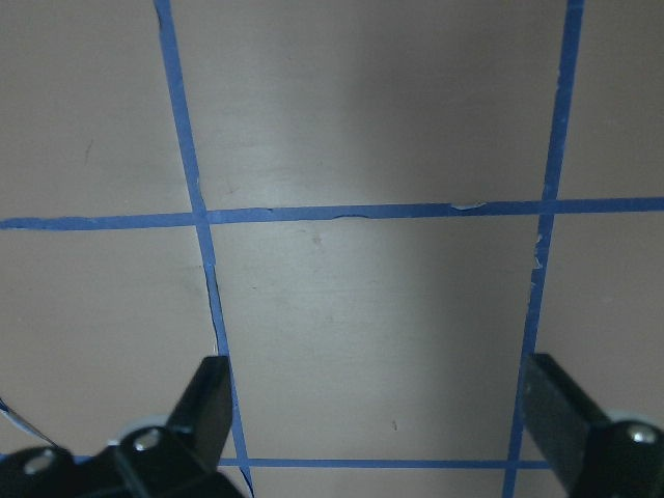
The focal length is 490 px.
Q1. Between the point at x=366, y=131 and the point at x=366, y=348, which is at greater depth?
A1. The point at x=366, y=348.

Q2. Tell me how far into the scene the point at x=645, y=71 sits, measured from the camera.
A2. 11 inches.

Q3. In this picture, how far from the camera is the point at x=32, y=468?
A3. 4 inches.

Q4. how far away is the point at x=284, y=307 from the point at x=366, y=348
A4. 3 inches.

